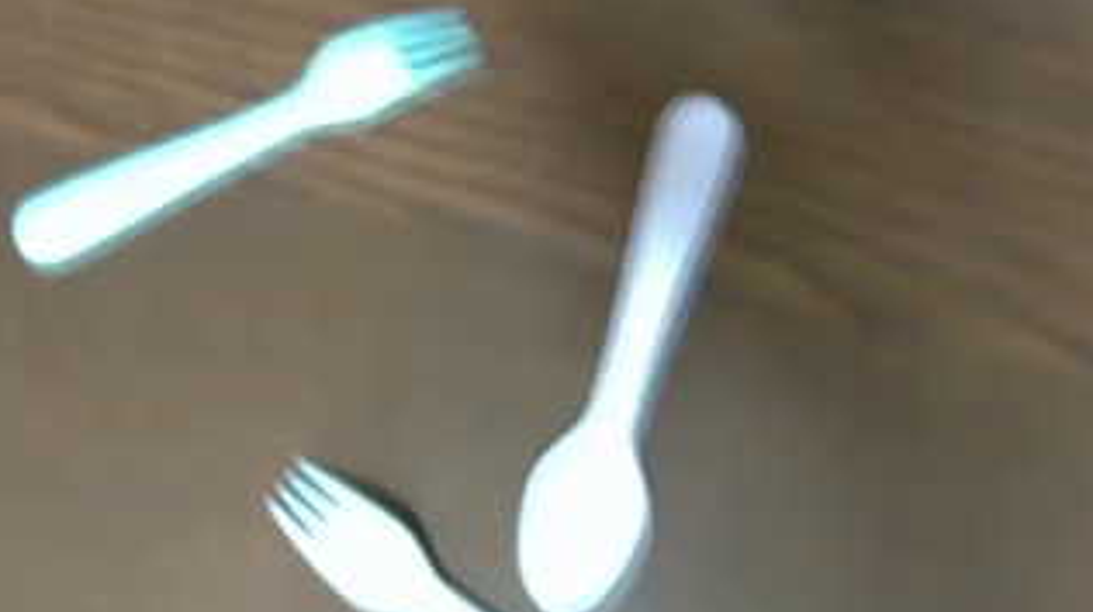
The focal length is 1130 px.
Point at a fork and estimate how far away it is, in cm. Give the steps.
Position in the image: (396, 57)
Edges: (17, 247), (465, 23)
Size in pixels = √((465 − 17)² + (247 − 23)²) = 501 px
Physical size ≈ 16.3 cm
Depth = focal length × physical size / size in pixels = 1130 × 16.3 / 501 = 36.8 cm
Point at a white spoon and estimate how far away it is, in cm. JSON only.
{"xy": [586, 503], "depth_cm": 34.0}
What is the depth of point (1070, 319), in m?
0.332
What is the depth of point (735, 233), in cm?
34.3
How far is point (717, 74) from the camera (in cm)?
34.7
